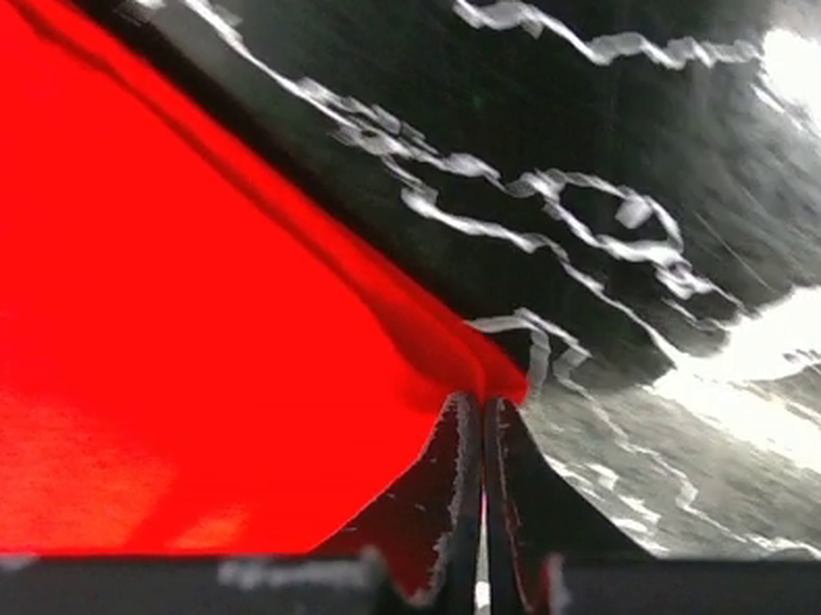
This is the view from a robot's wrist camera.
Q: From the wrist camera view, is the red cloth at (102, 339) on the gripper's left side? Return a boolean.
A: true
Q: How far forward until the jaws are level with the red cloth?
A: 0.8 inches
